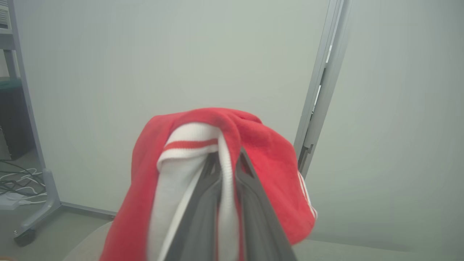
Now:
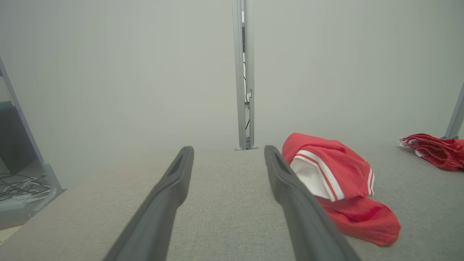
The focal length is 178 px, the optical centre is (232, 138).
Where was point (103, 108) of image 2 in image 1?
[127, 124]
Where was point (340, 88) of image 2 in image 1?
[421, 164]
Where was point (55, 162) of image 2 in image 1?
[59, 168]
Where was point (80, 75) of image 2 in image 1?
[109, 80]
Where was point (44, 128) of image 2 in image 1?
[54, 130]
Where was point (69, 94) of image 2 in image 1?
[90, 99]
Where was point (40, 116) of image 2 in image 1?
[52, 115]
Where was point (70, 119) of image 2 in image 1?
[86, 127]
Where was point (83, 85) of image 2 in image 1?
[110, 92]
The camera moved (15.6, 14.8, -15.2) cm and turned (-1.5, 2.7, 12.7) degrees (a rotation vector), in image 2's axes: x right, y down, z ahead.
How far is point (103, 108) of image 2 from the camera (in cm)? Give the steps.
Same point in image 1: (127, 124)
Lens distortion: small
Corrected for the turn = (127, 124) rotated by (1.5, -2.7, -12.7) degrees = (114, 144)
Parallax in y = 144 - 108 = 36 px
Pixels from centre = 144 - 138 = 6 px
Depth = (focal length * move down - pixels from centre * move ahead) / parallax = (178 * 14.8 - 6 * (-15.2)) / 36 = (2634.4 - (-91.2)) / 36 = 2725.6 / 36 = 75.7 cm
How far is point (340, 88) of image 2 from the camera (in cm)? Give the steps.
Same point in image 1: (421, 164)
Lens distortion: too large to triangulate
Depth ~ 75.8 cm
